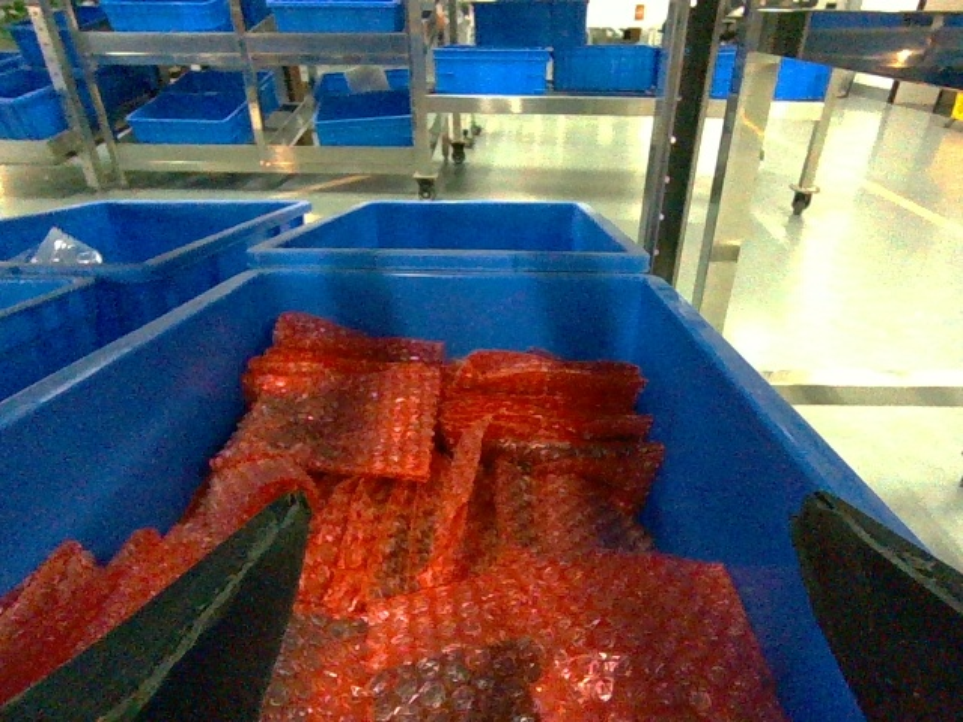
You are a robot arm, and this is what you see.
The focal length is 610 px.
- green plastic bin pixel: no green plastic bin in this image
- fingers to the bin at (706,375) forward along the gripper's pointing direction: 21.5 centimeters
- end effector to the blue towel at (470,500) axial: no blue towel visible
